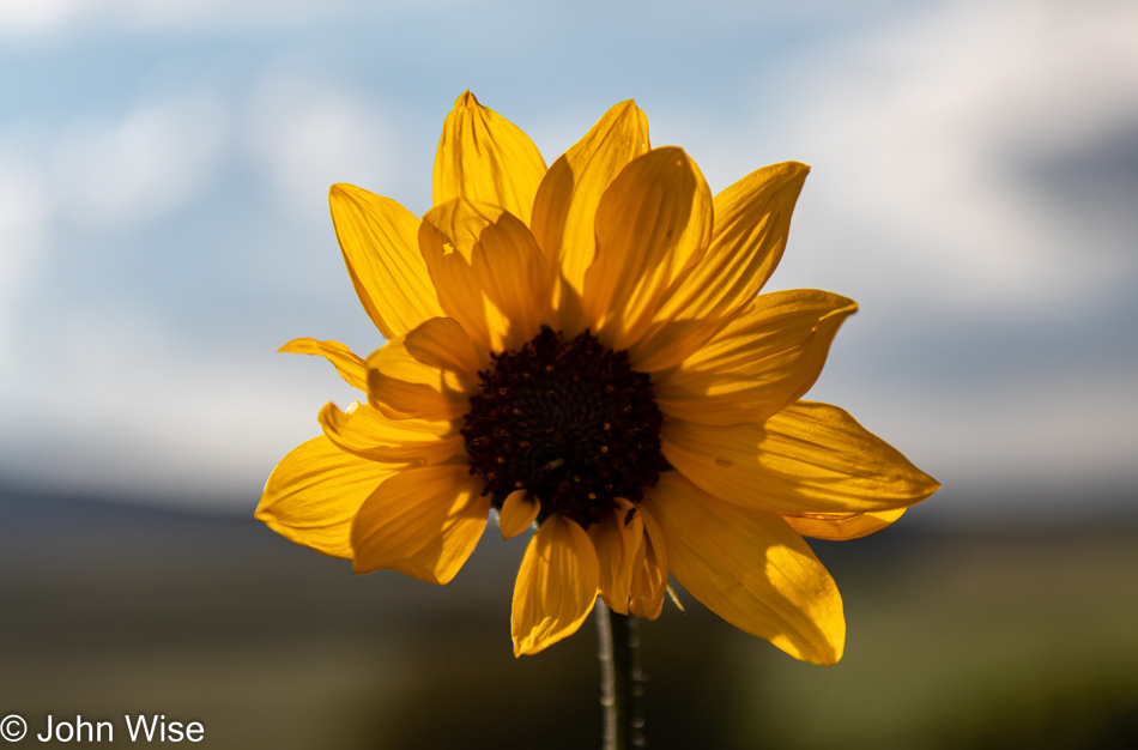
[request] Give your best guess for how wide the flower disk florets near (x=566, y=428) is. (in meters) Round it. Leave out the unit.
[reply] 0.03
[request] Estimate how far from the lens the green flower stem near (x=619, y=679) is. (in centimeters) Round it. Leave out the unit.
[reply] 14
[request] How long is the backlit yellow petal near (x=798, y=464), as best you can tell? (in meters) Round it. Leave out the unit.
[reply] 0.04
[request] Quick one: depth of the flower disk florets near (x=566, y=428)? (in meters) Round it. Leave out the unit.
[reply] 0.16
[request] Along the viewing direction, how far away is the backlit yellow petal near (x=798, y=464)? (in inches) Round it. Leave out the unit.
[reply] 6
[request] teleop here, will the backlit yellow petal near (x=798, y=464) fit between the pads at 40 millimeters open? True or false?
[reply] True
